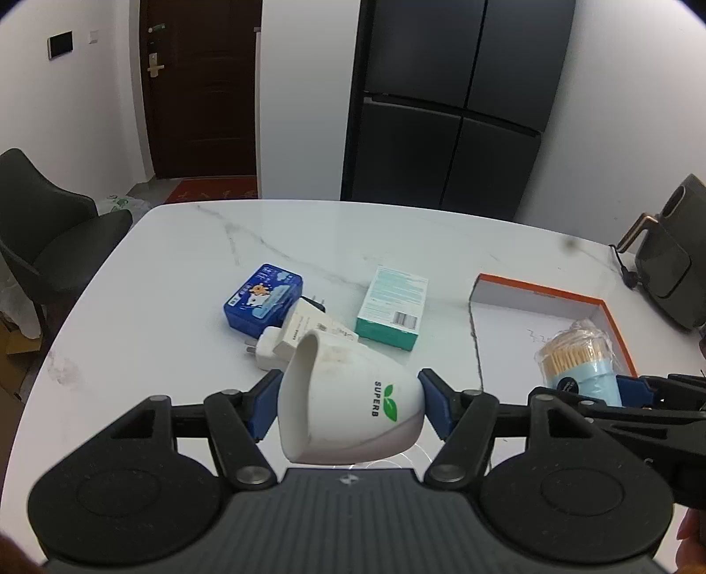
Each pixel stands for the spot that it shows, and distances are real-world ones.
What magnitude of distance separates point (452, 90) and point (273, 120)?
2.307 feet

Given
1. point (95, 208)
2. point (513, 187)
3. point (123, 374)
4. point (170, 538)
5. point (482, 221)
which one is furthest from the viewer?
point (513, 187)

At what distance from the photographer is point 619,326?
1.446ft

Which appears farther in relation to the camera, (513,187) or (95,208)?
(513,187)

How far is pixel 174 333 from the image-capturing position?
0.35 m

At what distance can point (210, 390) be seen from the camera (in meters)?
0.31

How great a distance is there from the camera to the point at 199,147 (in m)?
1.93

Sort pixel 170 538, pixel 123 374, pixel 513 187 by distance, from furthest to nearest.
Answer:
pixel 513 187, pixel 123 374, pixel 170 538

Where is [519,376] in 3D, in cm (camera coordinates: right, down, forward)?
(19.9, 8.8, 35.3)

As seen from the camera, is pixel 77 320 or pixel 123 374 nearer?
pixel 123 374

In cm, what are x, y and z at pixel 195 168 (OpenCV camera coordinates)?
(-113.9, -97.6, 204.9)

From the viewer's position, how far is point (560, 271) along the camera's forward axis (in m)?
0.53

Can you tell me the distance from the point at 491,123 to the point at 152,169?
2261mm

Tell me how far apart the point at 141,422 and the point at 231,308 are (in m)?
0.28

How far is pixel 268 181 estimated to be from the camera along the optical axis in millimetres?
1276

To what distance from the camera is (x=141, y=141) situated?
173.6 cm

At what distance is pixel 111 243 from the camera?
889 millimetres

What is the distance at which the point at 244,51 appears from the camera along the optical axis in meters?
1.49

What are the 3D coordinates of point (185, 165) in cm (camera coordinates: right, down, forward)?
(-121.3, -99.5, 202.4)

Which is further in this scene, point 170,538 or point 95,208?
point 95,208

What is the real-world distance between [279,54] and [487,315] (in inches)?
43.94

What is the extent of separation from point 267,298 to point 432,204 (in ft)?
4.07

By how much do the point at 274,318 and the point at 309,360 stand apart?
232mm
